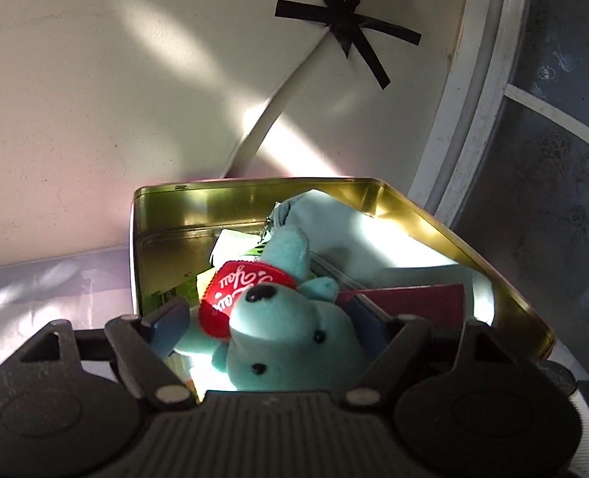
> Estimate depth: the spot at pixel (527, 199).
around 43.0cm
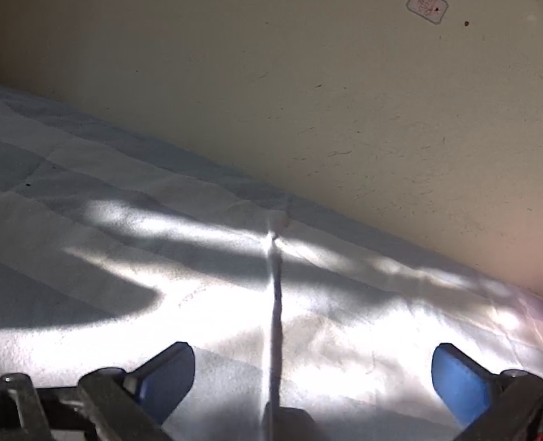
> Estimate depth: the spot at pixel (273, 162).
around 41.7cm
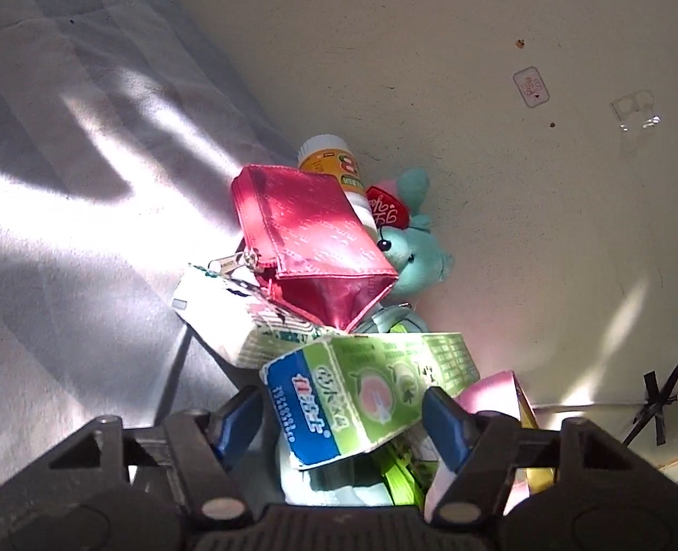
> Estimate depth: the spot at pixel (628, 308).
around 38.2cm
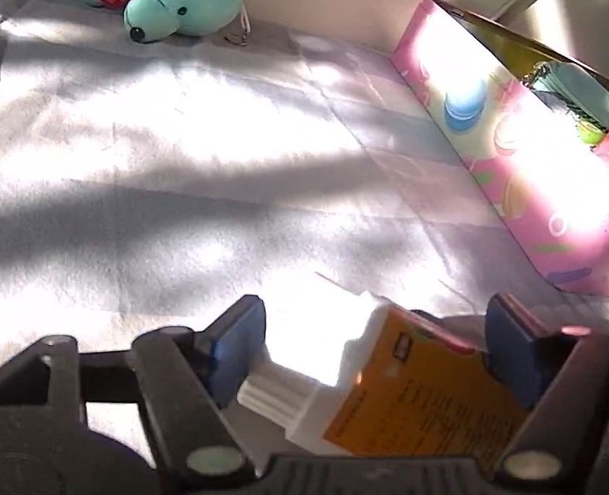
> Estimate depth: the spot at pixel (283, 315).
around 19.8cm
